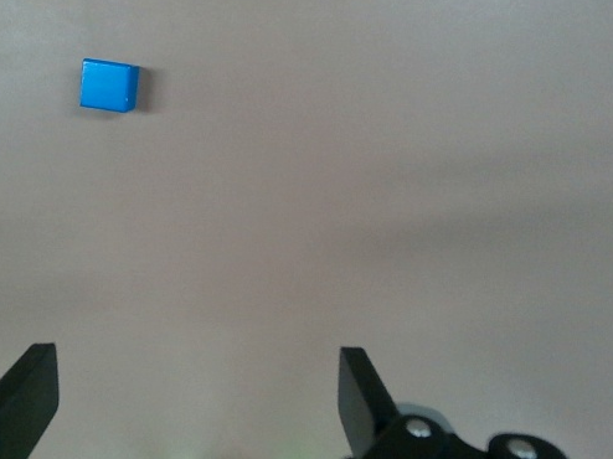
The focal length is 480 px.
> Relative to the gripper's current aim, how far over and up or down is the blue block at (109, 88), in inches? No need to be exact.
5 to the left, 5 up
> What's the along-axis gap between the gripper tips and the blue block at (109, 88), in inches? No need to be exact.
14
